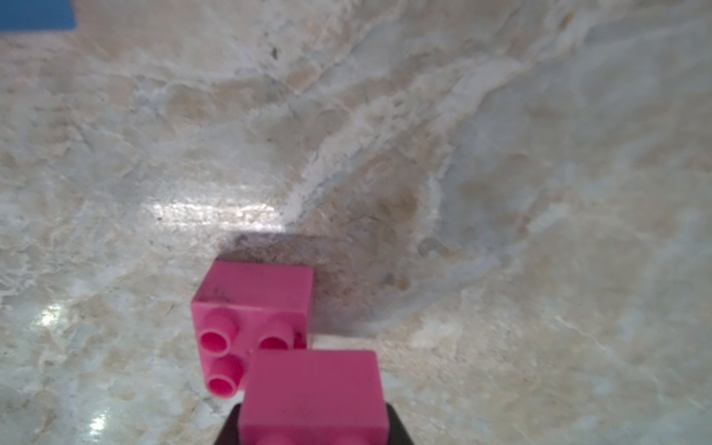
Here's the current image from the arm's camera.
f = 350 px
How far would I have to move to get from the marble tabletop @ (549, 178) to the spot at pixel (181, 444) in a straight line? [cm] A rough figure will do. 17 cm
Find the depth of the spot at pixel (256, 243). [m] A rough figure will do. 0.10 m
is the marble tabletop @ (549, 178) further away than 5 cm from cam Yes
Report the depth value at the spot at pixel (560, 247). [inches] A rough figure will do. 4 in
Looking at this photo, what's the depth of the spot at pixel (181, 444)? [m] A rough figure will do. 0.15 m
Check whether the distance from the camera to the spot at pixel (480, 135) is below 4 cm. No
